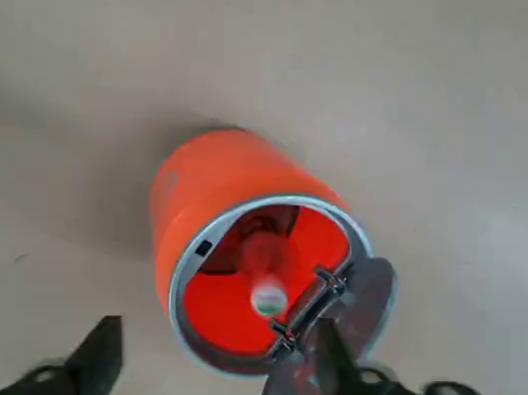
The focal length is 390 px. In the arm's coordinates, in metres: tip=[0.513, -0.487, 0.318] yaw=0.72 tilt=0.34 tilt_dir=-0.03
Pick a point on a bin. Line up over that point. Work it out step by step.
Bin: pixel (220, 208)
Where the gripper would land: (183, 203)
Error right in the picture ≈ 0.022 m
Error up in the picture ≈ 0.007 m
Picture right, in the arm's axes = (cos(yaw), sin(yaw)) = (cos(0.72), sin(0.72)) = (0.752, 0.659)
Picture up, in the arm's axes = (-sin(yaw), cos(yaw)) = (-0.659, 0.752)
Move = error right * picture right + error up * picture up = 0.022 * (0.752, 0.659) + 0.007 * (-0.659, 0.752) = (0.012, 0.020) m
Target = tip + move = (0.513, -0.487) + (0.012, 0.020) = (0.525, -0.467) m
Length of the move = sqrt(0.012^2 + 0.020^2) = 0.023 m
Lined up before the move (within 0.02 m)? 0.023 >= 0.02, so no
